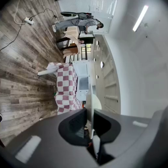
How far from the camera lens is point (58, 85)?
0.670m

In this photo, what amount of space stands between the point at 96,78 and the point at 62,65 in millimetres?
5802

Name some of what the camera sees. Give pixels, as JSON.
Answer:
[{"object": "dish", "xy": [91, 108]}]

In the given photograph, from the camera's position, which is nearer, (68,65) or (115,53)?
(68,65)

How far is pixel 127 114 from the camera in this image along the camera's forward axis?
4.711 ft

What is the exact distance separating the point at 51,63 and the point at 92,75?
593.6 cm

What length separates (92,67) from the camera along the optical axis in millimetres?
6291

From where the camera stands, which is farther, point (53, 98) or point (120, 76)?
point (120, 76)

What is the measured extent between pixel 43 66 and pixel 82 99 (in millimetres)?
1145

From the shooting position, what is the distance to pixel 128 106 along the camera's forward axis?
1480 mm

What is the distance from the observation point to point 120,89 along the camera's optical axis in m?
1.617

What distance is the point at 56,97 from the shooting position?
0.618m

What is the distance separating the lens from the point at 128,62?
5.721 feet

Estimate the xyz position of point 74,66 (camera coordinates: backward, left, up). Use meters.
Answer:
(-0.749, 0.148, 0.271)

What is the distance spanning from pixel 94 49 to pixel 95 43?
0.638 meters

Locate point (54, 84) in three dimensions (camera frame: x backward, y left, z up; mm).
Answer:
(-1346, 875, -15)

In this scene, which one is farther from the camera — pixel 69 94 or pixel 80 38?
pixel 80 38

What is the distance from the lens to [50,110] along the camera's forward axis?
1059mm
